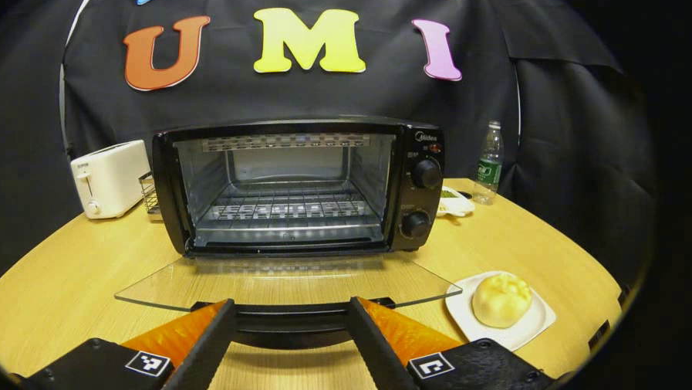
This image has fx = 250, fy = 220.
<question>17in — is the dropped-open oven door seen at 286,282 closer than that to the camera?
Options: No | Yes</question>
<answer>Yes</answer>
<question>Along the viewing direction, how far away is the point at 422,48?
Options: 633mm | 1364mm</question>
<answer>633mm</answer>
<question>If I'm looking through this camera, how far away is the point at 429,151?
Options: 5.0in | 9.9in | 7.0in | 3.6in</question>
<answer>9.9in</answer>
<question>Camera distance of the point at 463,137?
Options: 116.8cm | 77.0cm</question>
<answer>77.0cm</answer>
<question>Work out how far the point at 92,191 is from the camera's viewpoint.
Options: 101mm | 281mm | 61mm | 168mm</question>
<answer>281mm</answer>
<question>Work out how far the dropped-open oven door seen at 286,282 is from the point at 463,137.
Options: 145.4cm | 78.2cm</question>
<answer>78.2cm</answer>
